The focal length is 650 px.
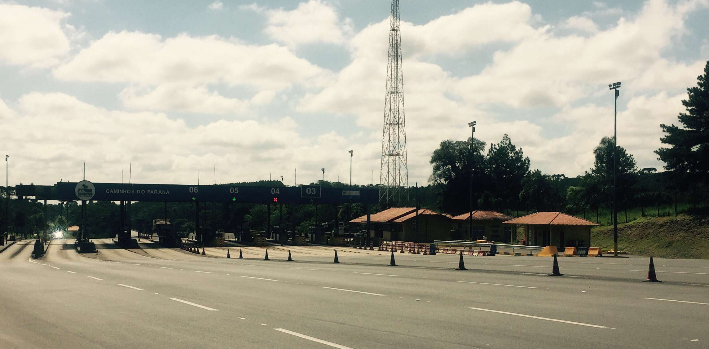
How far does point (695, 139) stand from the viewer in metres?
66.7

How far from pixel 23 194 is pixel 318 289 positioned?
67023 millimetres

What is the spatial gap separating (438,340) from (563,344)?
1.87 metres

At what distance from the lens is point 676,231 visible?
64.8 metres

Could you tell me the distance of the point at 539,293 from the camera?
17627mm

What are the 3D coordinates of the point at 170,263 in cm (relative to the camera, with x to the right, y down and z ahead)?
(-1136, 550, 4038)

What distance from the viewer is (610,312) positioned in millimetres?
13374

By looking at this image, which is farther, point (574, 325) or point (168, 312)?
point (168, 312)

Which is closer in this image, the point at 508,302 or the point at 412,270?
the point at 508,302

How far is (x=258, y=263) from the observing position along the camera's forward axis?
38379mm

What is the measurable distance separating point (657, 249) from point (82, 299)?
59336mm

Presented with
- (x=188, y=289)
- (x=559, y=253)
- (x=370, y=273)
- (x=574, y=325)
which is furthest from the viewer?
(x=559, y=253)

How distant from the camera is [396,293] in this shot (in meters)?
17.9

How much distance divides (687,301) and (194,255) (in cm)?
4945

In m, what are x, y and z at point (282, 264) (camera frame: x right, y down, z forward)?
(-4.06, 5.08, 37.02)

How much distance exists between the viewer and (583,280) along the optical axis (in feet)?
72.0

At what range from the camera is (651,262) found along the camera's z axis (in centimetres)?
2087

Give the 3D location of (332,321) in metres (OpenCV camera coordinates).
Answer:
(-0.42, 2.78, 12.40)

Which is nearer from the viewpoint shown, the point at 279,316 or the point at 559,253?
the point at 279,316

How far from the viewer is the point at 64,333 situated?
11453 mm

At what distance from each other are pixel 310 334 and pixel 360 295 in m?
6.49

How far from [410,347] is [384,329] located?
1.74m

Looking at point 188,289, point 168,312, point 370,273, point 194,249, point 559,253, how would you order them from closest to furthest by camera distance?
point 168,312 < point 188,289 < point 370,273 < point 559,253 < point 194,249
